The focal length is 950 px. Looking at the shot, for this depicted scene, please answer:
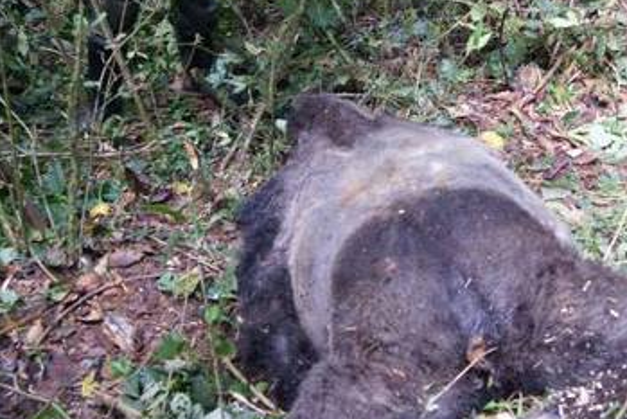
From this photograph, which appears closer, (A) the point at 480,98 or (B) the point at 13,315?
(B) the point at 13,315

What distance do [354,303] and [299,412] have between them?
1.25 feet

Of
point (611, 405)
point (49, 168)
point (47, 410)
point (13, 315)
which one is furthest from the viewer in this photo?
point (49, 168)

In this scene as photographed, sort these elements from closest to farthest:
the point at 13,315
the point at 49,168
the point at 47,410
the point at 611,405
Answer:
1. the point at 611,405
2. the point at 47,410
3. the point at 13,315
4. the point at 49,168

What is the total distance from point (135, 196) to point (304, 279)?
160cm

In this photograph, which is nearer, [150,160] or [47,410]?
[47,410]

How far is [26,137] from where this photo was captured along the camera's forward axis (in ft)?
17.3

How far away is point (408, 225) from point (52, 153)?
6.81 feet

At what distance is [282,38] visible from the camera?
4.94 m

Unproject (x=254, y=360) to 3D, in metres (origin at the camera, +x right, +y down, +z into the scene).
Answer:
(-0.22, 0.56, 3.54)

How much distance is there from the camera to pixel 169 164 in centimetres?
493

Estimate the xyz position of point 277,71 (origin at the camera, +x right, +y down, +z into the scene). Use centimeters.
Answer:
(-18, -71, 485)

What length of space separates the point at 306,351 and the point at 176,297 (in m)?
0.89

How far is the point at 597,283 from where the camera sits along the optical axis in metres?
3.07

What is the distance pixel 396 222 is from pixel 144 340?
1.35 meters

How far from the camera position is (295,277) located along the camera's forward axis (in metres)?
3.46

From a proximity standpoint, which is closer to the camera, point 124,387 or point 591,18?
point 124,387

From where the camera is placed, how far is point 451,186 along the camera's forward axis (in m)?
3.18

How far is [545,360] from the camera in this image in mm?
3006

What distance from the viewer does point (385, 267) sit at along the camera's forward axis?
119 inches

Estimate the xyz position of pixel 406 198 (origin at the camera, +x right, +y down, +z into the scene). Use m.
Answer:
(0.32, -0.04, 3.17)

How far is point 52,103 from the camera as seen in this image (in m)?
5.88

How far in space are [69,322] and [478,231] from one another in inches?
73.1
